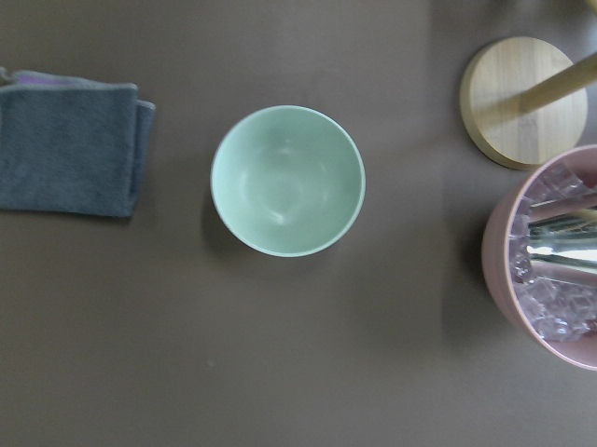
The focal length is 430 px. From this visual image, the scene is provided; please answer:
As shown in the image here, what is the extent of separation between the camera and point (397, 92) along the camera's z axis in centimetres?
45.5

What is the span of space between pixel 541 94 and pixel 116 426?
1.703 feet

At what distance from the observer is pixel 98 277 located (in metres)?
0.40

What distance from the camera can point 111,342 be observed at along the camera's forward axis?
39.3cm

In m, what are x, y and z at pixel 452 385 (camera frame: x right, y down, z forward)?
(0.155, 0.166, 0.437)

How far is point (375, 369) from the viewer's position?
42.7 cm

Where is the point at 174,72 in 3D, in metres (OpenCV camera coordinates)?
(-0.122, -0.147, 0.422)

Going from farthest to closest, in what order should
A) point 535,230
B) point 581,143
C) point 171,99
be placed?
point 581,143 → point 171,99 → point 535,230

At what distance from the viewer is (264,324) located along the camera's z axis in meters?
0.41

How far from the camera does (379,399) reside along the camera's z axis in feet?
1.40

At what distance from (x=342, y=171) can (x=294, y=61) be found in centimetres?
13.2

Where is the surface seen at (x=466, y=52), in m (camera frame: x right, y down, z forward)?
(0.183, -0.186, 0.471)

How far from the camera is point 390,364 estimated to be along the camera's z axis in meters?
0.43

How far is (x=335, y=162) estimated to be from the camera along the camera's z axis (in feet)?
1.32

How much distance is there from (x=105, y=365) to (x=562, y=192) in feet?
1.48

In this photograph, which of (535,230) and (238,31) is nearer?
(535,230)

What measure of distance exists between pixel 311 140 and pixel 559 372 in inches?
14.14

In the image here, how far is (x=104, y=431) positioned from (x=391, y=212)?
1.110 feet

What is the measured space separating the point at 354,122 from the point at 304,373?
25.7cm

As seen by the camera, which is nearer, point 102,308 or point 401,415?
point 102,308

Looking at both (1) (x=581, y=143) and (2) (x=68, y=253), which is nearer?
(2) (x=68, y=253)

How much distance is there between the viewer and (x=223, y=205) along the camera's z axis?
37.1 cm

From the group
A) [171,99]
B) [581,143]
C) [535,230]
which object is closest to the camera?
[535,230]
